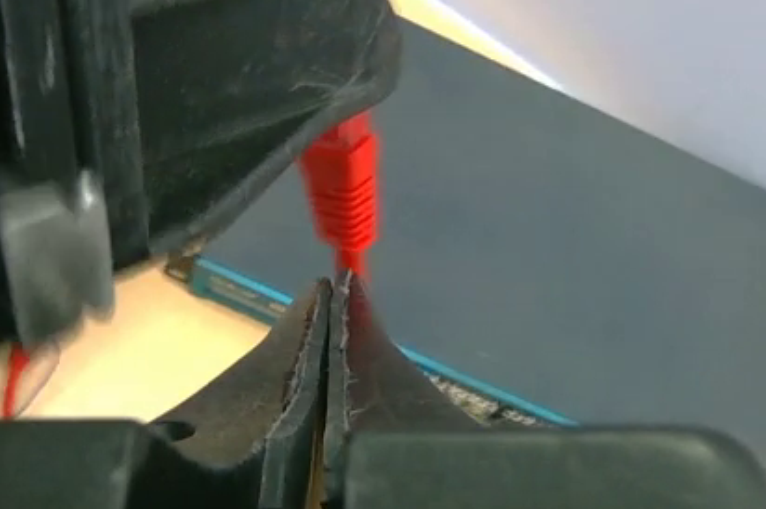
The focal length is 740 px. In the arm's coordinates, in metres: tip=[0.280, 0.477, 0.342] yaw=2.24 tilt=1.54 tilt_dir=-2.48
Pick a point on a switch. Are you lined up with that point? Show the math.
Switch: pixel (599, 249)
Going straight down, the gripper lands at: (335, 293)
Gap right in the picture ≈ 0.260 m
Gap up in the picture ≈ 0.223 m
Picture right, in the arm's axes = (cos(yaw), sin(yaw)) = (cos(2.24), sin(2.24)) = (-0.620, 0.784)
Picture up, in the arm's axes = (-sin(yaw), cos(yaw)) = (-0.784, -0.620)
Move = gap right × picture right + gap up × picture up = 0.260 × (-0.620, 0.784) + 0.223 × (-0.784, -0.620) = (-0.336, 0.066) m
New position = tip + move = (0.280, 0.477) + (-0.336, 0.066) = (-0.056, 0.543) m
Distance to move = √((-0.336)² + 0.066²) = 0.342 m
Lined up (within 0.02 m)? 0.342 ≥ 0.02, so no
